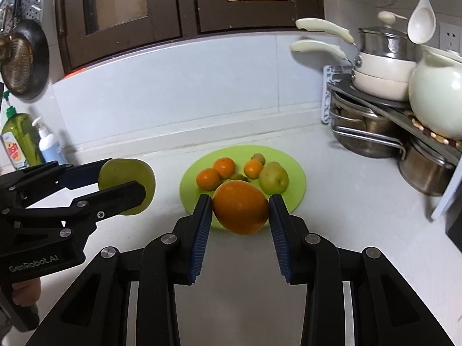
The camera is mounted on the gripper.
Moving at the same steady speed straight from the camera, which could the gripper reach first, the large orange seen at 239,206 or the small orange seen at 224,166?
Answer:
The large orange
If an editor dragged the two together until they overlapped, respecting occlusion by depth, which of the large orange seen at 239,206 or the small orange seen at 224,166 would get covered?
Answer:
The small orange
